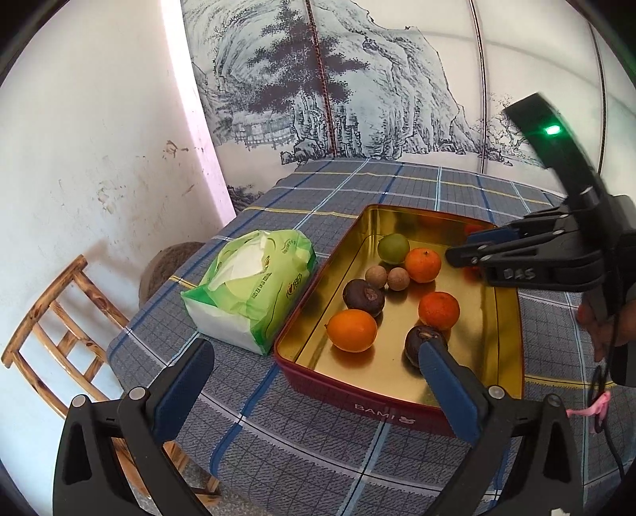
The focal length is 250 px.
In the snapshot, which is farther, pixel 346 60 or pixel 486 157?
pixel 486 157

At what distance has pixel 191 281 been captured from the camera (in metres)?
0.316

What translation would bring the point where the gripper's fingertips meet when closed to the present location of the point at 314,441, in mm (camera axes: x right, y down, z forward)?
(-1, 89, 15)

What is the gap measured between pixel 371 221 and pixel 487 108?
623 millimetres

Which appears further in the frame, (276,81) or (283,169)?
(283,169)

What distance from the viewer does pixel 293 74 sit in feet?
1.908

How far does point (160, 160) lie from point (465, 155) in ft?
3.453

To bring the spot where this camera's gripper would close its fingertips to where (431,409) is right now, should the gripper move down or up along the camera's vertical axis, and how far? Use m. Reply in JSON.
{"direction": "down", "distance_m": 0.042}

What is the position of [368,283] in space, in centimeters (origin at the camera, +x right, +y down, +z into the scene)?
(4.9, 1.3, 23.0)

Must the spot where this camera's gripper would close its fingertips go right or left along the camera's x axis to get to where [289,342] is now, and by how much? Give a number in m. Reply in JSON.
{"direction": "left", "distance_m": 0.020}

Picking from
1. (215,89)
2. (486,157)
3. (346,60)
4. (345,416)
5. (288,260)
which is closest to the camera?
(345,416)

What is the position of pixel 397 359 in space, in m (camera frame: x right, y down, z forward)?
(0.068, 0.076, 0.190)

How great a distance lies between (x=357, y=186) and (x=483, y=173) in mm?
486

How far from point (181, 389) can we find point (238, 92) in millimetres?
913

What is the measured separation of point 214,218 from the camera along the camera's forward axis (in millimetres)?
1023

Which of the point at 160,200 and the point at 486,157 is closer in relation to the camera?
the point at 486,157

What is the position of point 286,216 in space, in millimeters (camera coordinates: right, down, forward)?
(-52, -94, 422)

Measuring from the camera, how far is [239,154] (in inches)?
32.88

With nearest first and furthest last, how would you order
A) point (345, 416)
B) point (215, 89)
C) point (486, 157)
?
point (345, 416), point (486, 157), point (215, 89)

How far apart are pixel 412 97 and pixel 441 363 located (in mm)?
744

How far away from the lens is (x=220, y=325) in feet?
0.665

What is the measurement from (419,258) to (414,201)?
21.4cm

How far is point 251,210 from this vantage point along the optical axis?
46.6 cm

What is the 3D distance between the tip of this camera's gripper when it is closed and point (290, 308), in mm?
103

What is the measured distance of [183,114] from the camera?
727mm

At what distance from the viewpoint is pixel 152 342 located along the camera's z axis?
9.19 inches

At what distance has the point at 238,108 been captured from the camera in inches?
27.62
